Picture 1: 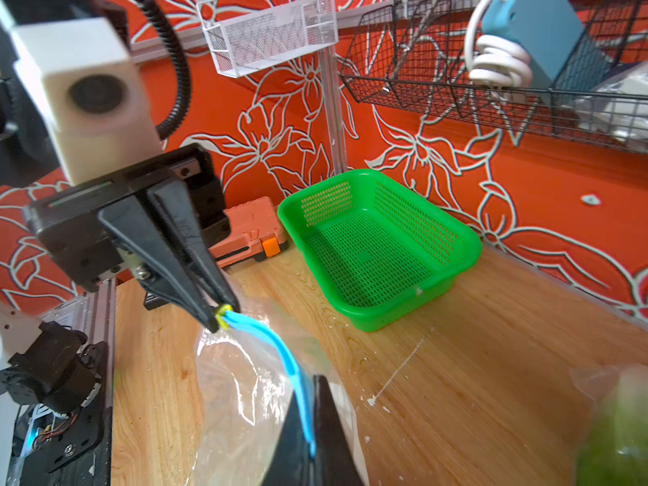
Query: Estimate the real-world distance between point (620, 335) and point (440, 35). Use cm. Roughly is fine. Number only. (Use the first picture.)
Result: 51
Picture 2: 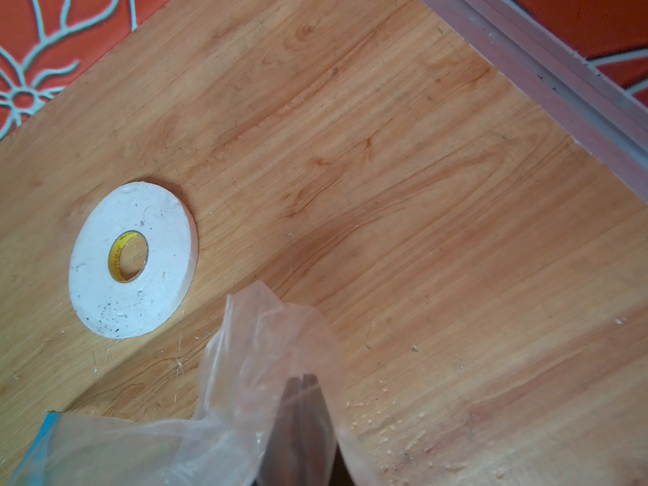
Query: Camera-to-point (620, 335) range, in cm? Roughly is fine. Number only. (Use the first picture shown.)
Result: 40
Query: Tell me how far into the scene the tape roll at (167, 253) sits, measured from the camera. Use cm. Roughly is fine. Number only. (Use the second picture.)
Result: 21
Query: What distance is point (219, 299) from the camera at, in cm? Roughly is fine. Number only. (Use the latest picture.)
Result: 21
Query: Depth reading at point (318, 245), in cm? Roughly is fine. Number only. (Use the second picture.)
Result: 20
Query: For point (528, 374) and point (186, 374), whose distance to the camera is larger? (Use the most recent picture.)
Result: point (186, 374)
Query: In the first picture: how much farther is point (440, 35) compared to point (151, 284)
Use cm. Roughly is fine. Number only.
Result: 31
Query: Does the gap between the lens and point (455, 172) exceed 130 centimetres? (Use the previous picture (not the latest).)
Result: No
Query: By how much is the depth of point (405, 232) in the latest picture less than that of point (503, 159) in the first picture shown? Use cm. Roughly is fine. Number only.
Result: 31
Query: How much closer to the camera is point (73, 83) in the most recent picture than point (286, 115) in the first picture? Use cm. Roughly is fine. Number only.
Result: 49
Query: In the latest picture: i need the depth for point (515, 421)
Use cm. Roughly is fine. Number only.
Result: 16
